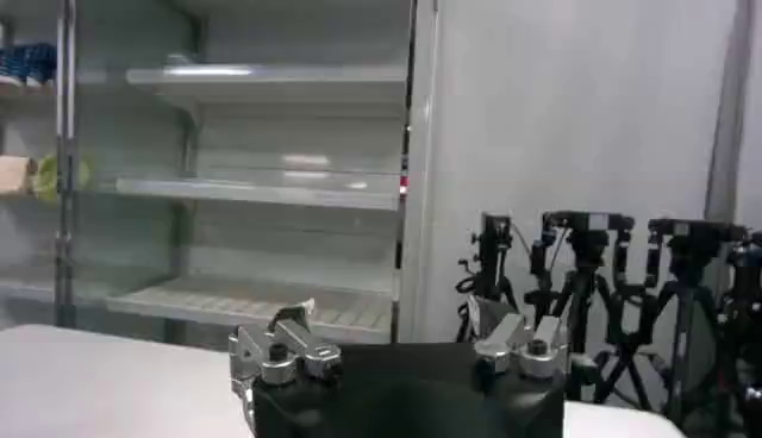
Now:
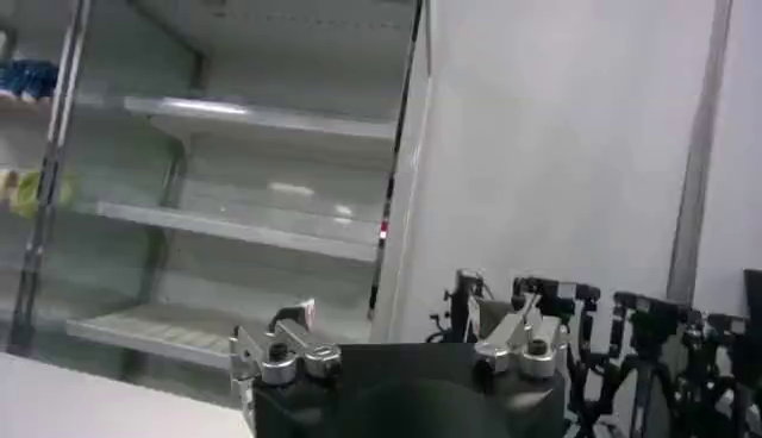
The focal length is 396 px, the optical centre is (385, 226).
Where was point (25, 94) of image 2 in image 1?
[30, 79]
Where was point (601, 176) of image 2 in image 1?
[628, 101]
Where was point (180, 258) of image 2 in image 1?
[204, 231]
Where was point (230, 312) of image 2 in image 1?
[259, 278]
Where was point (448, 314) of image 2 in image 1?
[477, 258]
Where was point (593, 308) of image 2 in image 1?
[627, 238]
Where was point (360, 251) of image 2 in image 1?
[381, 204]
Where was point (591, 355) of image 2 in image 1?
[627, 286]
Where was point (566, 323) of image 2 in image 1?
[600, 255]
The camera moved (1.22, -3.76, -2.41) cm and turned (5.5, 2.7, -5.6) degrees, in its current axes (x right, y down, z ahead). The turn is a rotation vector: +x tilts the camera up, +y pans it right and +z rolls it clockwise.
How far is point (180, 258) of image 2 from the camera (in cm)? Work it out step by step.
Match in image 1: (204, 231)
Lens distortion: small
Corrected for the turn = (204, 231) rotated by (-5.5, -2.7, 5.6) degrees = (179, 251)
Shift in y = 251 − 258 = -7 px, too small to triangulate
Estimated depth ≈ 154.1 cm
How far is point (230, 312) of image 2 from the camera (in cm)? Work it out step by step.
Match in image 1: (259, 278)
Lens distortion: small
Corrected for the turn = (259, 278) rotated by (-5.5, -2.7, 5.6) degrees = (229, 304)
Shift in y = 304 − 312 = -8 px, too small to triangulate
Estimated depth ≈ 150.4 cm
